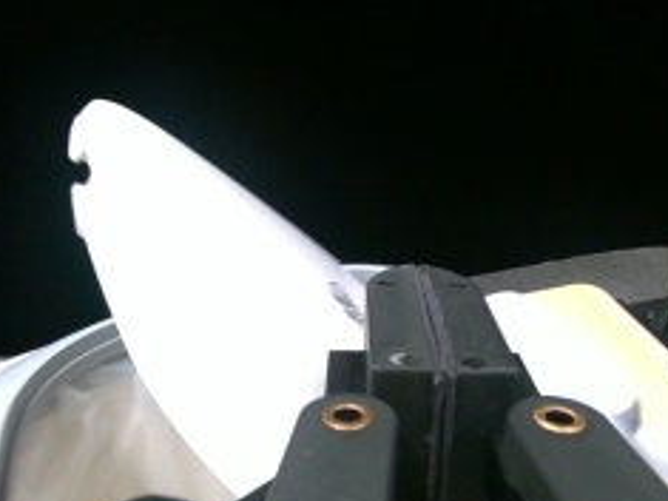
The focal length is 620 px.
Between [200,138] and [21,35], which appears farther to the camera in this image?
[200,138]

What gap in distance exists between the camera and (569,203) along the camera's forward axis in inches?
54.14

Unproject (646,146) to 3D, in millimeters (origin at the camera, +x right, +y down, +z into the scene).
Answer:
(689, -228, 1340)

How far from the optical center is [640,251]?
1583 mm

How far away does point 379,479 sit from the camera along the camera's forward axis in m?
0.061

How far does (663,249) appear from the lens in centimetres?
158.2

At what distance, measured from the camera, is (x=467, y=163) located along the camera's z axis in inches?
49.80

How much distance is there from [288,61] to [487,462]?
1.071 metres

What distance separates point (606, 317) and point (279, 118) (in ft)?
2.347

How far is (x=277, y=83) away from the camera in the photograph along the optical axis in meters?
1.103

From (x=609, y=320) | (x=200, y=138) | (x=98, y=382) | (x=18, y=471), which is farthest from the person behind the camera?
(x=200, y=138)

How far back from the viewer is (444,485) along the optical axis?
8.1 centimetres

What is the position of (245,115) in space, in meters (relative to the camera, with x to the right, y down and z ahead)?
(-0.156, -0.241, 1.118)

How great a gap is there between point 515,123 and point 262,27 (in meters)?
0.533

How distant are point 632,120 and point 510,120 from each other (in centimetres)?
28.8

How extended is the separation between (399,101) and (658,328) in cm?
89.8

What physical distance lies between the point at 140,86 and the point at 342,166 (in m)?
0.391

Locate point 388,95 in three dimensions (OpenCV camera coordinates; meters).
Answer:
(0.102, -0.287, 1.155)

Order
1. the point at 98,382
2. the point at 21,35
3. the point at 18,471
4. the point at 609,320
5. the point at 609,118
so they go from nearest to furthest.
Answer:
the point at 18,471, the point at 98,382, the point at 609,320, the point at 21,35, the point at 609,118

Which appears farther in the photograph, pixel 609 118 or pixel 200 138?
pixel 609 118

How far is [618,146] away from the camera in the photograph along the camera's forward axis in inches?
52.01

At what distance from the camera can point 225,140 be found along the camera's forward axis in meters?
1.135

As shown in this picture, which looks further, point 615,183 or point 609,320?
point 615,183
